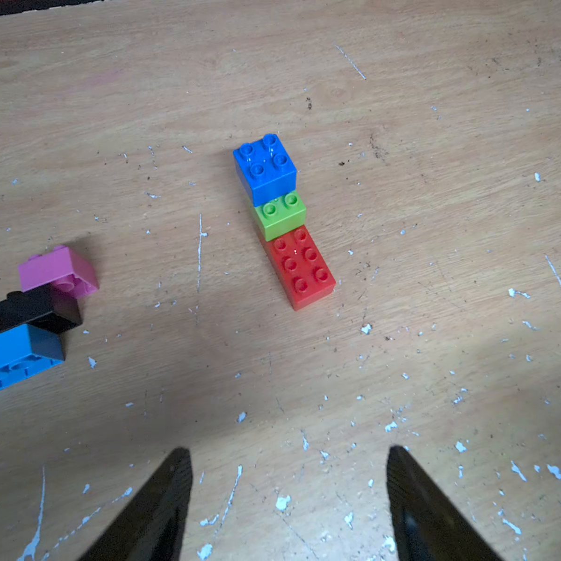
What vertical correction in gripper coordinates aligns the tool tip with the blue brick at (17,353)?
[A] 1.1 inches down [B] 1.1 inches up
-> [A]
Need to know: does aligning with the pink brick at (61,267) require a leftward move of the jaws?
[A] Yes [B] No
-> [A]
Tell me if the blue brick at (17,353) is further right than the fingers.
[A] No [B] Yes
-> [A]
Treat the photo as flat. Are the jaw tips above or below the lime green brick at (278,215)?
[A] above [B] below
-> [B]
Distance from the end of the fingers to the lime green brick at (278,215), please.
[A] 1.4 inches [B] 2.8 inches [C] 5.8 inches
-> [C]
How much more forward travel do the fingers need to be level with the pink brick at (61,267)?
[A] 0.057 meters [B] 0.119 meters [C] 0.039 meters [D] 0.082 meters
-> [B]
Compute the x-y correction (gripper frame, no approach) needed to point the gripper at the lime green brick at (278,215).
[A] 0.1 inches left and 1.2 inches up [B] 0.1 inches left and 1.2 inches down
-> [A]
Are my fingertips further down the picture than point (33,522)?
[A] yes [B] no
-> [B]
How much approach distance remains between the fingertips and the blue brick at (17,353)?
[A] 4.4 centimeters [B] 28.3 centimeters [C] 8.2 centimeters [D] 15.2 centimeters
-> [C]
